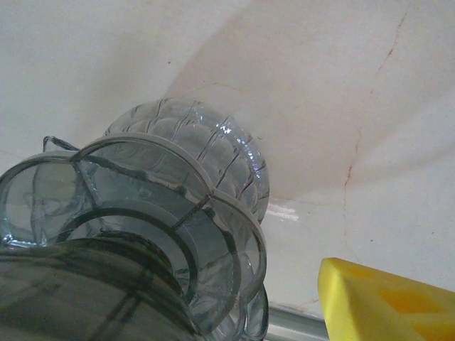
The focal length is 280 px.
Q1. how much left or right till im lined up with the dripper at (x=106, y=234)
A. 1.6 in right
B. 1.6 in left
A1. B

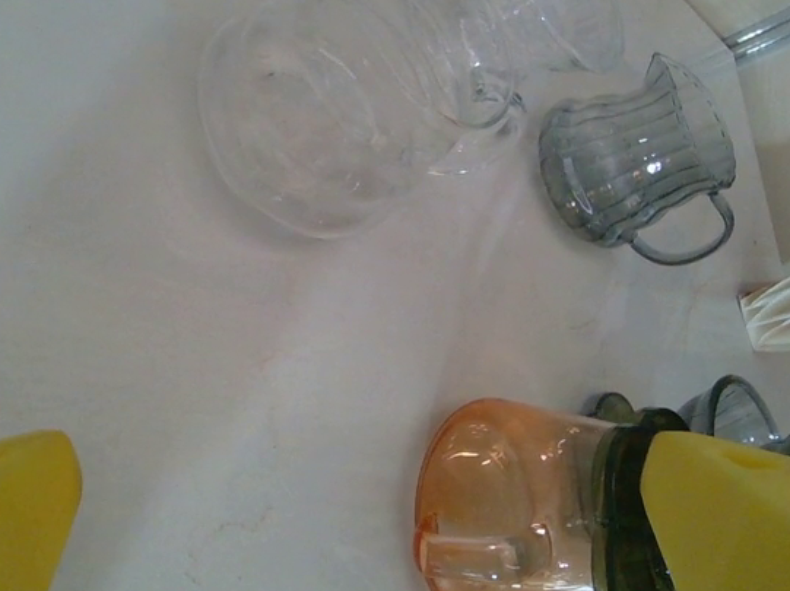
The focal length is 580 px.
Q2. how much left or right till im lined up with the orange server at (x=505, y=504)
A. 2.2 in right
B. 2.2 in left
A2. A

